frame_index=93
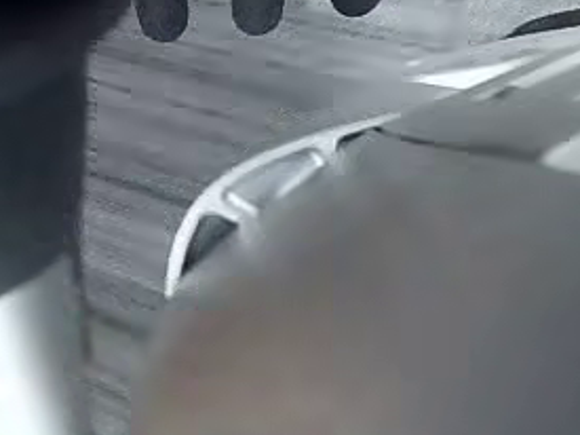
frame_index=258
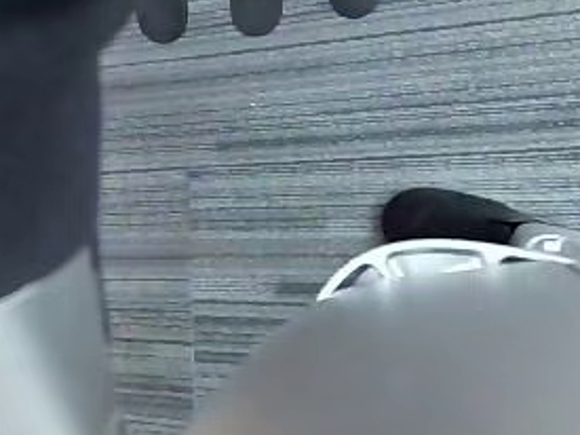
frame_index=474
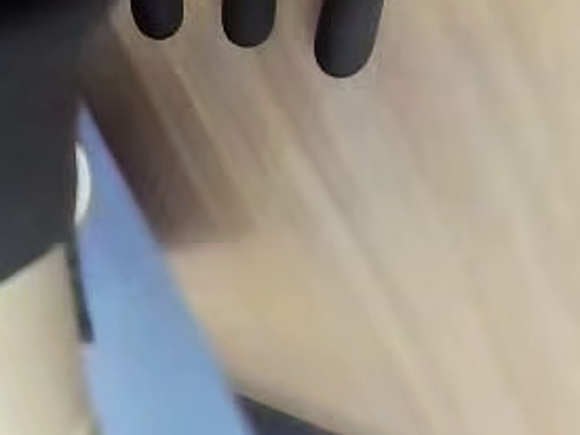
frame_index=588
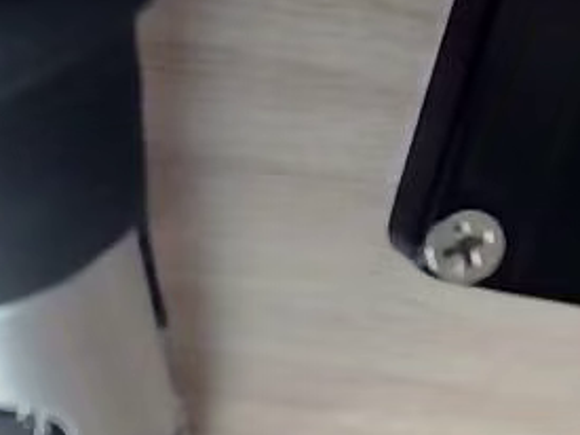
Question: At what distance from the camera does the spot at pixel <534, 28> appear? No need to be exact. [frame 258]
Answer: 0.58 m

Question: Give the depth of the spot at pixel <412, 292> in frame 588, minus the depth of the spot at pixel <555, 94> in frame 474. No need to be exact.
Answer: -0.02 m

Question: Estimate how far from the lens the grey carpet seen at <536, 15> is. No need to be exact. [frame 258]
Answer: 0.58 m

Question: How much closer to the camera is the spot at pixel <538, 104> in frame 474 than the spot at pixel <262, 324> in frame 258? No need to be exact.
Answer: 0.53 m

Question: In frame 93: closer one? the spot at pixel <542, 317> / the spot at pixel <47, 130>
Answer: the spot at pixel <47, 130>

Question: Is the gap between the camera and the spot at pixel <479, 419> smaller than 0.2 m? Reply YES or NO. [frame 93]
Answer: YES

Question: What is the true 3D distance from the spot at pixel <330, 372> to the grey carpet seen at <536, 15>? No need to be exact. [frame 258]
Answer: 0.55 m

